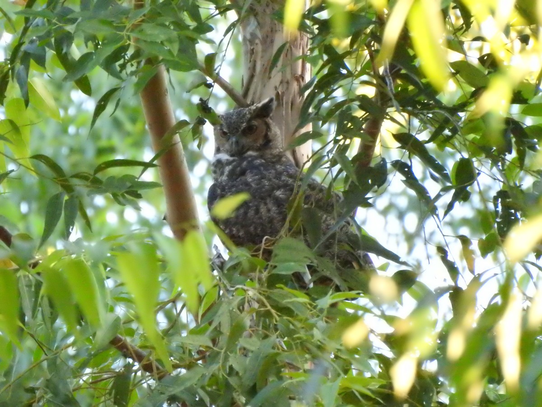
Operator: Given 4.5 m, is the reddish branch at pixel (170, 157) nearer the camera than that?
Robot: yes
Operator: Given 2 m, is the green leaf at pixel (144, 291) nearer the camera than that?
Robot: yes
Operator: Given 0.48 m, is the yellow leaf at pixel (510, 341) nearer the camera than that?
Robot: no
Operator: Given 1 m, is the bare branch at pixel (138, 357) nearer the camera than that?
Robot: no
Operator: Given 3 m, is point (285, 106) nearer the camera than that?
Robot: yes
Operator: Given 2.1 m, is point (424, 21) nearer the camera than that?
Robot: yes
